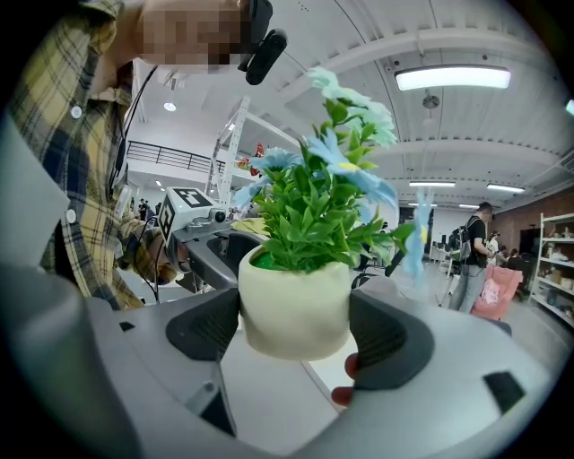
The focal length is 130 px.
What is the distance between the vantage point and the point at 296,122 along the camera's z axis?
1307 millimetres
